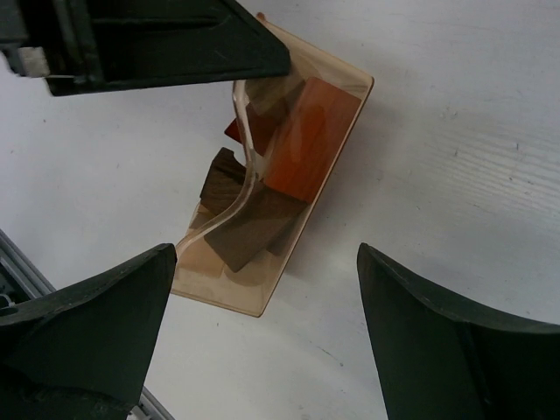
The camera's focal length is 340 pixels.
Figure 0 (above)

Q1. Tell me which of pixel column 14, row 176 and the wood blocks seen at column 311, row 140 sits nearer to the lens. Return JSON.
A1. {"estimate": "wood blocks seen at column 311, row 140"}

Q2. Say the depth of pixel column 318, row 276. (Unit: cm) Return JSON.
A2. {"estimate_cm": 25.0}

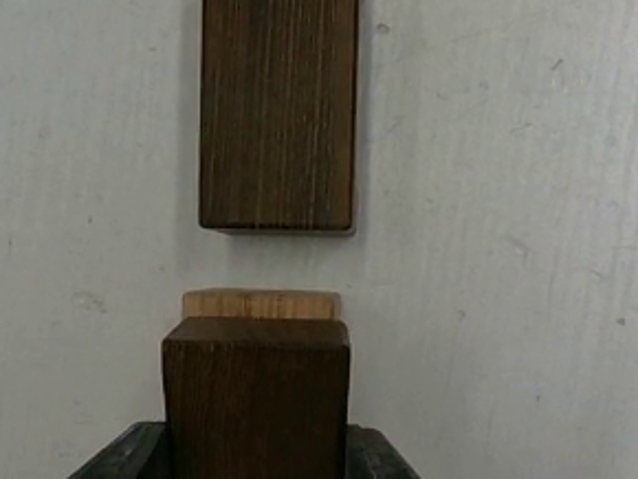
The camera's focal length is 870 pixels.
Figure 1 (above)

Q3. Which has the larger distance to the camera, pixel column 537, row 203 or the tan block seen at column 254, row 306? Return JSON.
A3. {"estimate": "pixel column 537, row 203"}

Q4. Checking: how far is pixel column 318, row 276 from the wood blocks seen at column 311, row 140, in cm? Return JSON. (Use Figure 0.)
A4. {"estimate_cm": 11.4}

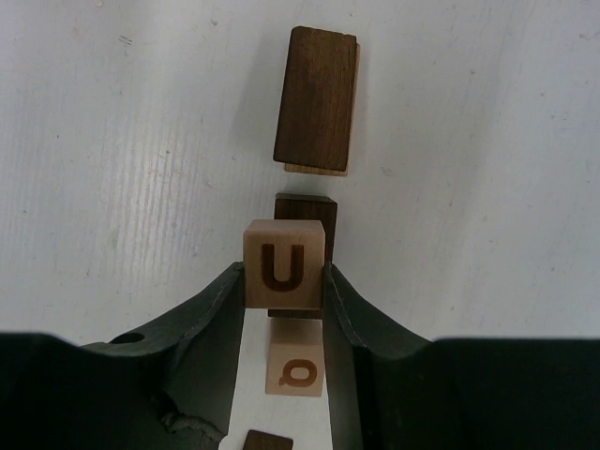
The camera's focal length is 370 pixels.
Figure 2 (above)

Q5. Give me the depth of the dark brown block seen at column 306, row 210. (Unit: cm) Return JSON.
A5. {"estimate_cm": 17.4}

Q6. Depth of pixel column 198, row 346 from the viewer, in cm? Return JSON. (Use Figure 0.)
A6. {"estimate_cm": 31.8}

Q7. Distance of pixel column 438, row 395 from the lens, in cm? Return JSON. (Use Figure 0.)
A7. {"estimate_cm": 7.5}

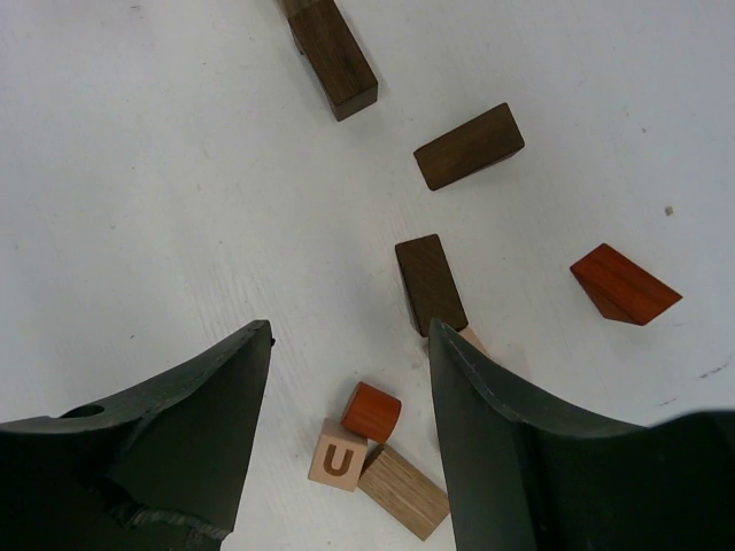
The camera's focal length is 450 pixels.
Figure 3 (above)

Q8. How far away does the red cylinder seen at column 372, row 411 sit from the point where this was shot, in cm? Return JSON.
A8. {"estimate_cm": 27.1}

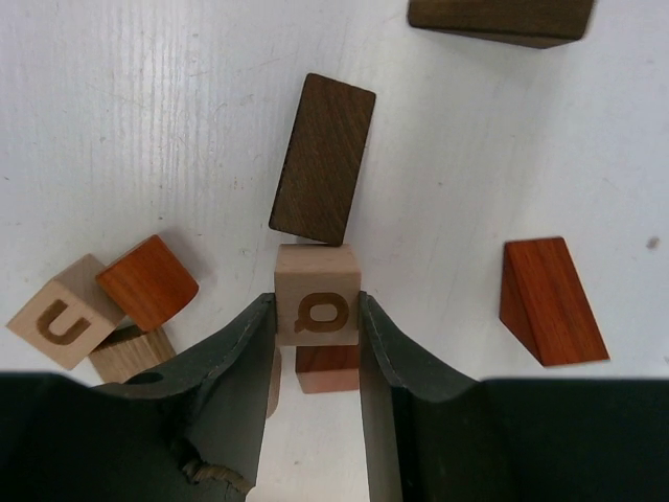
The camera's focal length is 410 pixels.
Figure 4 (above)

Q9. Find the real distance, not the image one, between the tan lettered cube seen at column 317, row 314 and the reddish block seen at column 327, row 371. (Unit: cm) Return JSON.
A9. {"estimate_cm": 3.2}

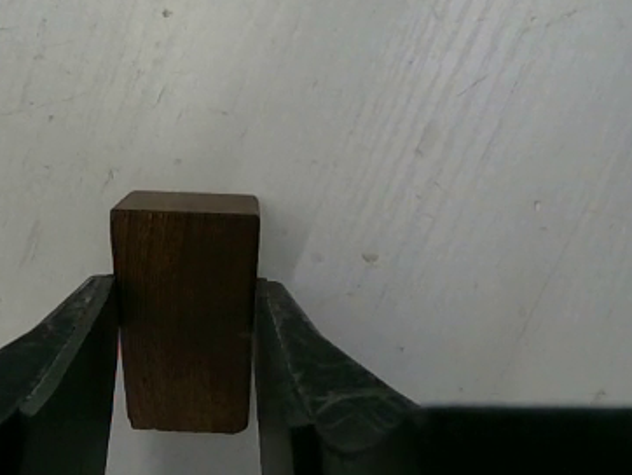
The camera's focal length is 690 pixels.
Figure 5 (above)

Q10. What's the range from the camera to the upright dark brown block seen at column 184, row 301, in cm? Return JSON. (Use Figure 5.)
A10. {"estimate_cm": 14.3}

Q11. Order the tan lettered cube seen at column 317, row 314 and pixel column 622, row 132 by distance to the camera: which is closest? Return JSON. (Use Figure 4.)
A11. {"estimate": "tan lettered cube seen at column 317, row 314"}

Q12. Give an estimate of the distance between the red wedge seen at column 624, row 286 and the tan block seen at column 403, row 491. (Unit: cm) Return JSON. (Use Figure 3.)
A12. {"estimate_cm": 18.8}

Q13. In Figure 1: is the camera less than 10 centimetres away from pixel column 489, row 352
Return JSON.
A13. {"estimate": false}

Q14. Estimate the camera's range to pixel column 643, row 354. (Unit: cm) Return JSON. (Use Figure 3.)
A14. {"estimate_cm": 29.9}

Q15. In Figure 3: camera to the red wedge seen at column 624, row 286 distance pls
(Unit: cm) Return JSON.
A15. {"estimate_cm": 27.3}

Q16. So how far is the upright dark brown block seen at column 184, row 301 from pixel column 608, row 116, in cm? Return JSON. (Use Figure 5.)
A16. {"estimate_cm": 10.2}

